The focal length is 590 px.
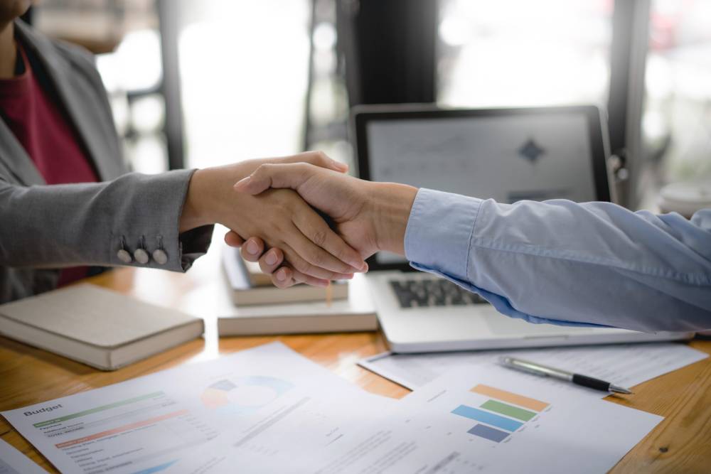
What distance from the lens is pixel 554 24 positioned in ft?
6.62

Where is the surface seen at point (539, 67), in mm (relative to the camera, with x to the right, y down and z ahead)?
(636, -586, 2059)

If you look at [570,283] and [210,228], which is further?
[210,228]

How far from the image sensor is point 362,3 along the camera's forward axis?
7.04 feet

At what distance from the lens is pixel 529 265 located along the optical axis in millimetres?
798

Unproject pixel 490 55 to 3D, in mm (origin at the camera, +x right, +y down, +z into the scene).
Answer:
(484, -651, 2125)

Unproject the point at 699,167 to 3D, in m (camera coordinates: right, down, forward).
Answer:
(1.29, -0.26, 2.23)

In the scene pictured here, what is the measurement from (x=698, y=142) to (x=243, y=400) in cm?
208

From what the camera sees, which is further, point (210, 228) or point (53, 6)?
point (53, 6)

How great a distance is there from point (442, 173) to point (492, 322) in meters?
0.40

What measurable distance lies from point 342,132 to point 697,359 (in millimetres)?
2655

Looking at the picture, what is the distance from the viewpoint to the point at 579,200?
4.33 feet

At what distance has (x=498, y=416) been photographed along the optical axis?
2.44 feet

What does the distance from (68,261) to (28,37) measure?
0.74 meters

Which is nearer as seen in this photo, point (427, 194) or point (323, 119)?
point (427, 194)

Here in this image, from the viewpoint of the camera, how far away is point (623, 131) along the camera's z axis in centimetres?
188

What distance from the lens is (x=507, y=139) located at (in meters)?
1.31

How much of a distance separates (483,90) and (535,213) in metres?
1.46

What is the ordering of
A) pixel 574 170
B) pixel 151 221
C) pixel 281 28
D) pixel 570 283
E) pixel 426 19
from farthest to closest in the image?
pixel 281 28
pixel 426 19
pixel 574 170
pixel 151 221
pixel 570 283

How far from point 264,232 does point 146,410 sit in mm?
384

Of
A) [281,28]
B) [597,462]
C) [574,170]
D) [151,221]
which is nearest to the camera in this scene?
[597,462]

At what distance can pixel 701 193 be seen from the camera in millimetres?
1193

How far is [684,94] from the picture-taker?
85.7 inches
